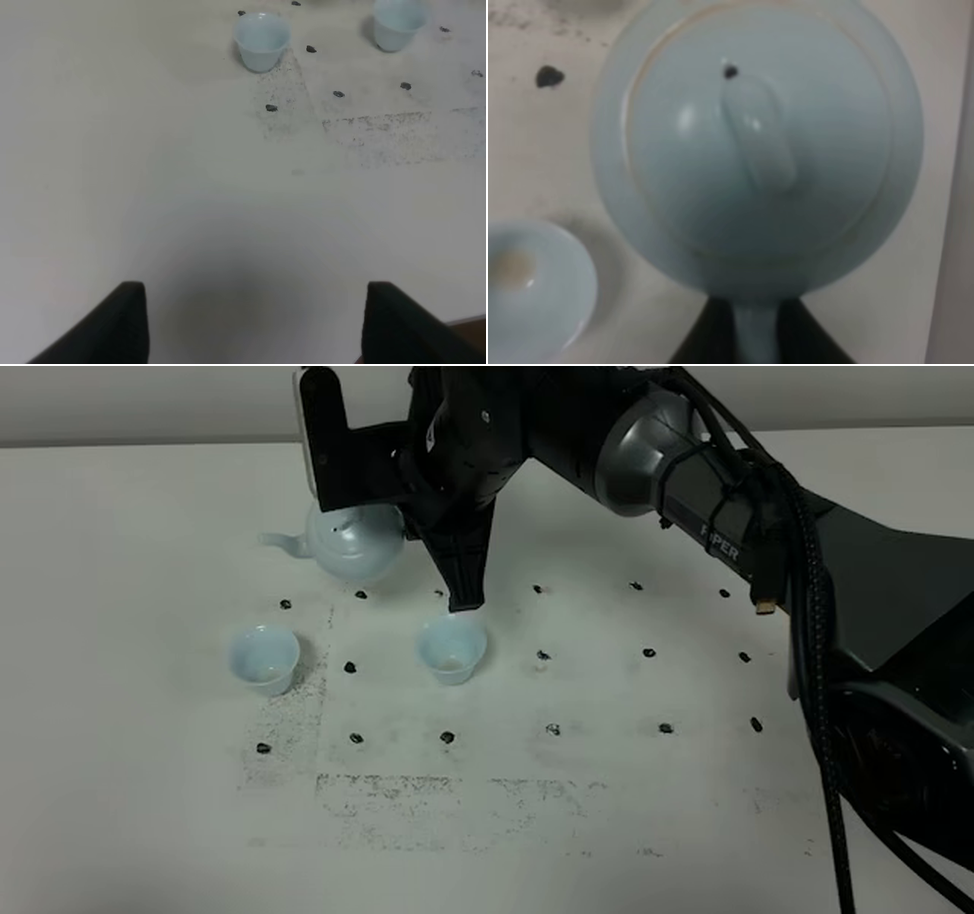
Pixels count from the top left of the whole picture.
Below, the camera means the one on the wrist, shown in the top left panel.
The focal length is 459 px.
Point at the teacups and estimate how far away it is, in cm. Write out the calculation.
Position in the image: (262, 40)
Endpoints: (236, 42), (288, 42)
Size in the image = 288 − 236 = 52 px
Real size ≈ 4.9 cm
Distance from the camera = focal length × real size ÷ size in the image = 459 × 4.9 ÷ 52 = 43.3 cm
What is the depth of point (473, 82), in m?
0.469
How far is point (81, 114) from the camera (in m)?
0.426
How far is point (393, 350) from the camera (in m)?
0.102
